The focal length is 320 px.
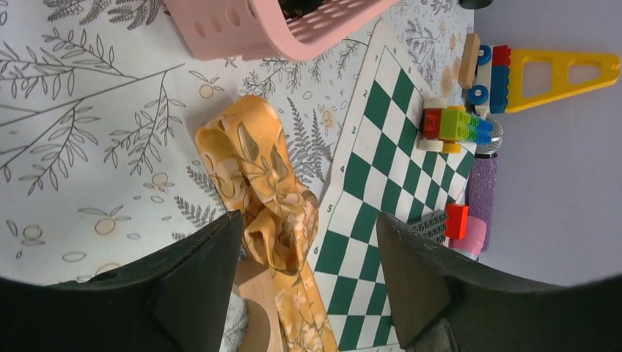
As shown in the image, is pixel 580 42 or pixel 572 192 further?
pixel 572 192

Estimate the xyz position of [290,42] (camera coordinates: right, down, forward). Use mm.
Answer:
(-8, -49, 114)

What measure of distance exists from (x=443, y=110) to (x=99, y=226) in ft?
1.112

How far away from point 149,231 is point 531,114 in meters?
0.562

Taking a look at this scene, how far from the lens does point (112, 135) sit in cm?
15.0

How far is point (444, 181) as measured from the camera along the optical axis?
18.29 inches

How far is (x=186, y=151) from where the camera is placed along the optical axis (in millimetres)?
178

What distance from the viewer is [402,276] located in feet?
0.354

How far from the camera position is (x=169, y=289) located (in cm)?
7.5

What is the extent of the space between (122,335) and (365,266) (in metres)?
0.295

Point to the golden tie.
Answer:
(257, 176)

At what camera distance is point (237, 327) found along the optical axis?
0.219m

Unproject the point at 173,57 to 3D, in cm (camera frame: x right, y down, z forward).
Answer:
(-7.4, -6.5, 16.6)

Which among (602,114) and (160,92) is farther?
(602,114)

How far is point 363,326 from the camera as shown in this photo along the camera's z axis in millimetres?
345

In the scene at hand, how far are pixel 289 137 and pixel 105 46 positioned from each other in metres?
0.123

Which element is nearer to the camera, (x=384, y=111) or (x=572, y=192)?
(x=384, y=111)

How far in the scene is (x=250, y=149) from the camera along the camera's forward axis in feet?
0.554
